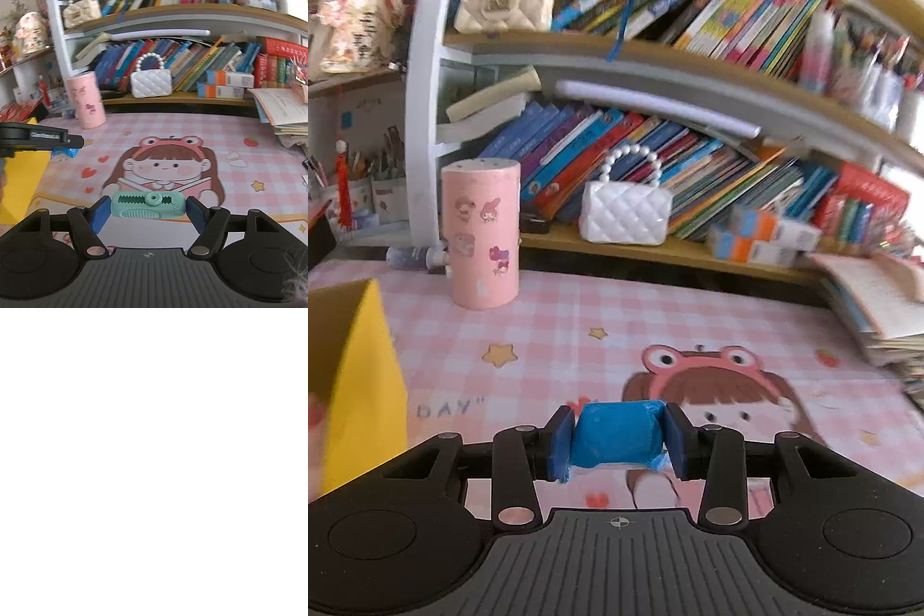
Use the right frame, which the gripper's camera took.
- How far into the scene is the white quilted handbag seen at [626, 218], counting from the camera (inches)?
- 18.9 inches.
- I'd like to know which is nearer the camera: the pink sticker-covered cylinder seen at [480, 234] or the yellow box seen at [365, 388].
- The yellow box.
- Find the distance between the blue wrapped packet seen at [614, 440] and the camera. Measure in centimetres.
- 12.3 centimetres.
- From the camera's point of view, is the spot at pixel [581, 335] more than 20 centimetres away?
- Yes.
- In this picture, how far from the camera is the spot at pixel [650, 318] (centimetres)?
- 42.8 centimetres.
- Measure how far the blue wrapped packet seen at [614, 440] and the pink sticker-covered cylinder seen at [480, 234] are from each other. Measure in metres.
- 0.292 metres.
